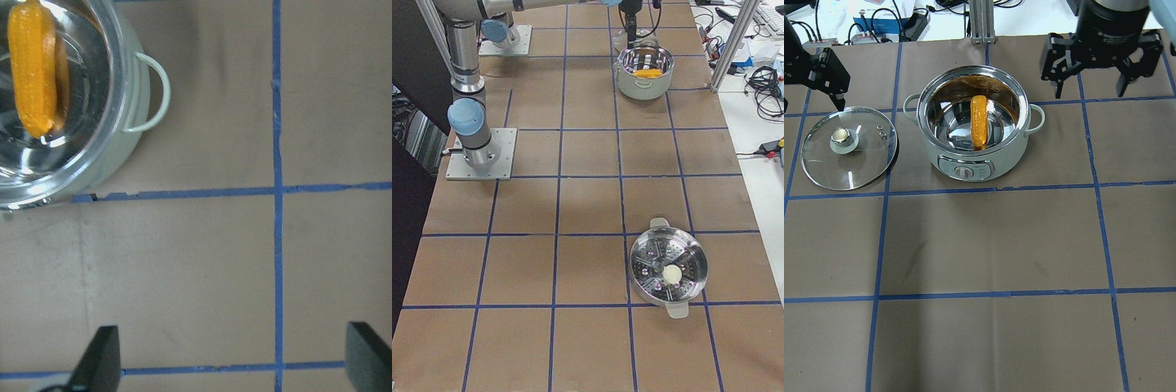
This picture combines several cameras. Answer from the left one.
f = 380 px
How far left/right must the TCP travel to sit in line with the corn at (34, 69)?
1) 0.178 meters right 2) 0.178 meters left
2
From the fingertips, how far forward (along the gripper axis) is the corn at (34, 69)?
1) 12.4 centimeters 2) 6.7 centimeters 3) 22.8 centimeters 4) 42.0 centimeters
3
